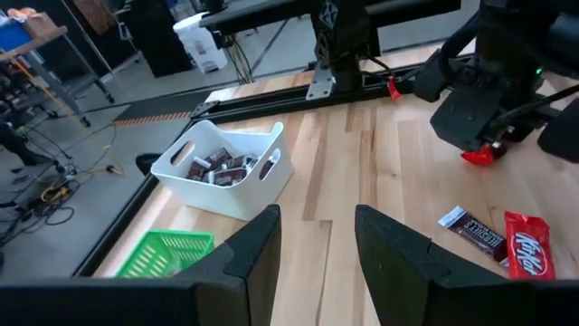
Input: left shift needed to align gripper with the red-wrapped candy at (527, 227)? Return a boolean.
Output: false
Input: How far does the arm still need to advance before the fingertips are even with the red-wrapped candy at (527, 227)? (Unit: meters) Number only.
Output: 0.144
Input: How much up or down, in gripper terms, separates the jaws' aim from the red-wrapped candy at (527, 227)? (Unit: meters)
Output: down by 0.095
